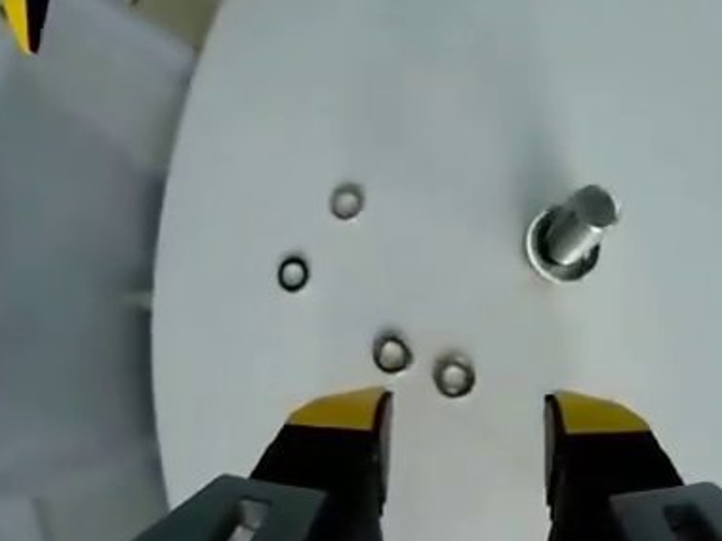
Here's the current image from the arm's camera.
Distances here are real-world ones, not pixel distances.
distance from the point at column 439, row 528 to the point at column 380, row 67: 10.0 inches.
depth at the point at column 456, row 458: 6.7 inches.
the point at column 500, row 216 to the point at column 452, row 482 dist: 5.2 inches.
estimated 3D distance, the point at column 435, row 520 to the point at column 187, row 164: 9.8 inches.
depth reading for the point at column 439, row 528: 6.5 inches.
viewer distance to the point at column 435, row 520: 6.5 inches.
